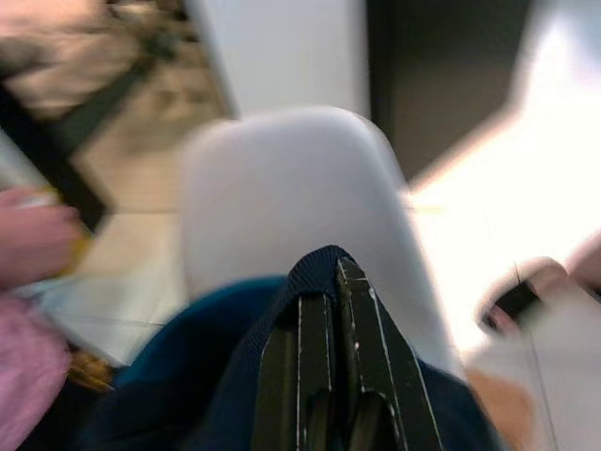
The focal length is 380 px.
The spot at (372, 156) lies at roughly 0.429 m from the camera.
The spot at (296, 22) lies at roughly 0.830 m from the camera.
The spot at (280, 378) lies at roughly 0.068 m from the camera.
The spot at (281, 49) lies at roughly 0.869 m from the camera.
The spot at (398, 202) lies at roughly 0.447 m from the camera.
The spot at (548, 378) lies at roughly 0.902 m from the camera.
